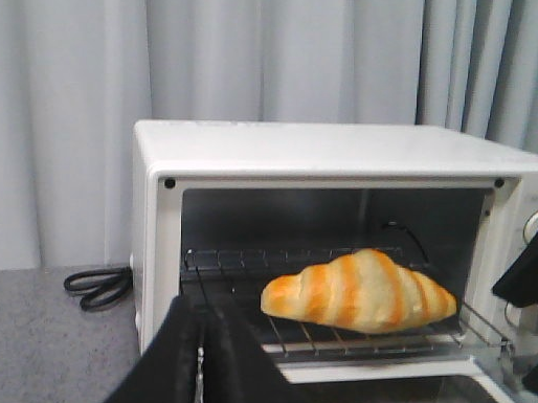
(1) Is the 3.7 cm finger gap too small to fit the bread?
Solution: yes
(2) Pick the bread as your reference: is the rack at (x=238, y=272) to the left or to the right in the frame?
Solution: left
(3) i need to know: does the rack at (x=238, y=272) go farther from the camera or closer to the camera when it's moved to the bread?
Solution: closer
